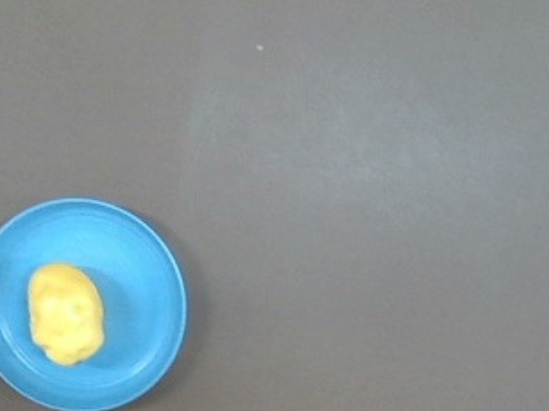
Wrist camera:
- Suppose a gap were cut just big enough for the blue plate seen at 99,238 to drop through. Could the yellow potato be dropped through it?
= yes
- Would the blue plate seen at 99,238 overhang the gripper less than the yellow potato does?
= no
